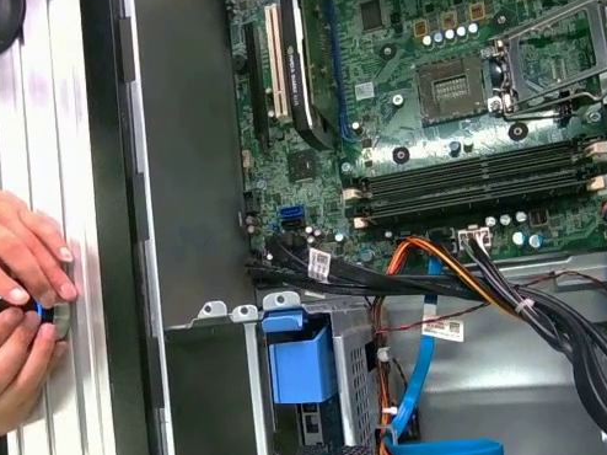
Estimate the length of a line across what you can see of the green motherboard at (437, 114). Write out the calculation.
True size ≈ 24.4 cm
Edges: (241, 130), (599, 102)
Size in the image = √((599 - 241)² + (130 - 102)²) = 359 px
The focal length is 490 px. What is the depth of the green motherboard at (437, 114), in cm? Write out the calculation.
Depth = focal length · true size / size in the image = 490 · 24.4 / 359 = 33.3 cm
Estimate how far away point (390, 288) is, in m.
0.28
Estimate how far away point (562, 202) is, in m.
0.30
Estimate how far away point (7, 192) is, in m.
0.49
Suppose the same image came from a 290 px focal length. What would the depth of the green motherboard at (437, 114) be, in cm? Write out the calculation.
Depth = focal length · true size / size in the image = 290 · 24.4 / 359 = 19.7 cm
